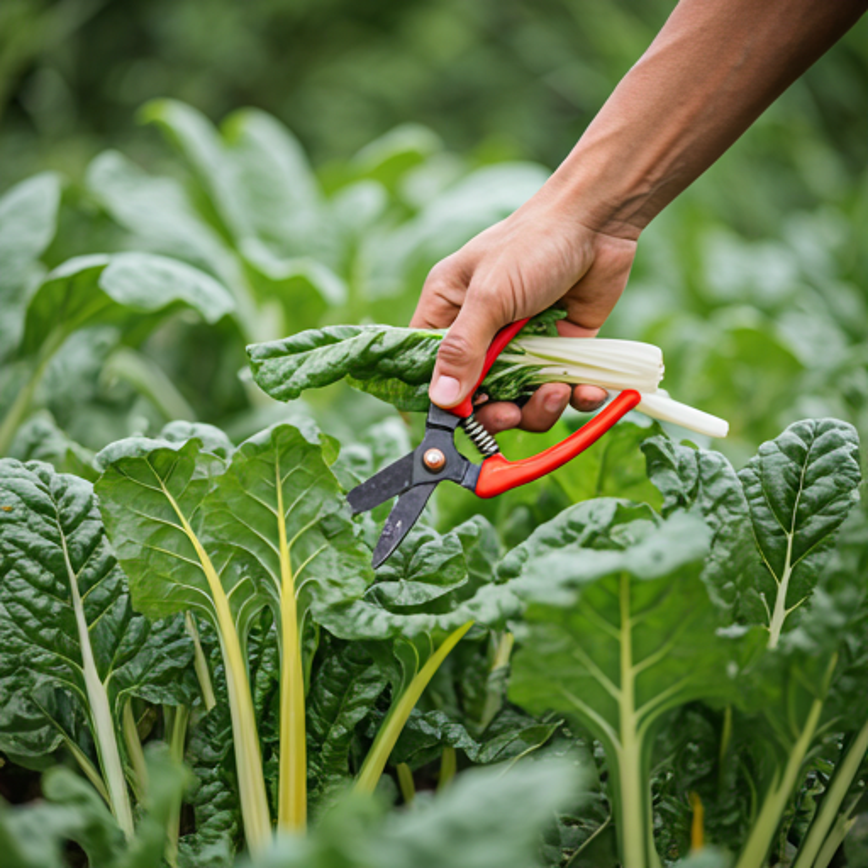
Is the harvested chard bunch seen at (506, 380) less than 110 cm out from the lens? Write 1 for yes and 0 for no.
1

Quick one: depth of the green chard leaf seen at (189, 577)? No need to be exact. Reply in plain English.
Seen from the camera, the green chard leaf seen at (189, 577) lies at a depth of 69 cm.

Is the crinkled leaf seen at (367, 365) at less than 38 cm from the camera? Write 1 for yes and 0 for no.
0

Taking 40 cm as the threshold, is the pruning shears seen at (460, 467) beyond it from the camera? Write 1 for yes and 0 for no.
1

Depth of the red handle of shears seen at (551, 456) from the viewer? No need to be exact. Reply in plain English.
The estimated depth of the red handle of shears seen at (551, 456) from the camera is 72 cm.

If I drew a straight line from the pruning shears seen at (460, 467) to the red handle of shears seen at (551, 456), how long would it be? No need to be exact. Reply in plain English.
The distance of the pruning shears seen at (460, 467) from the red handle of shears seen at (551, 456) is about 5 cm.

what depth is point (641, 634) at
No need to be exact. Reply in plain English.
The camera is separated from point (641, 634) by 61 cm.

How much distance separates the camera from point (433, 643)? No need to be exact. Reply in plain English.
As far as I can tell, point (433, 643) is 68 cm from the camera.

